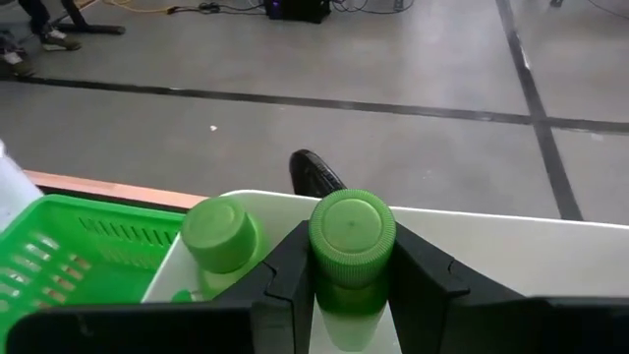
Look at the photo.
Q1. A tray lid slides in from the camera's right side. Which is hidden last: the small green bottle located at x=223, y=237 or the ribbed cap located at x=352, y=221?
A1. The small green bottle

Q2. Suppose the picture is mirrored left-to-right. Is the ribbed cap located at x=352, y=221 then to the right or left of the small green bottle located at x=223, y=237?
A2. Left

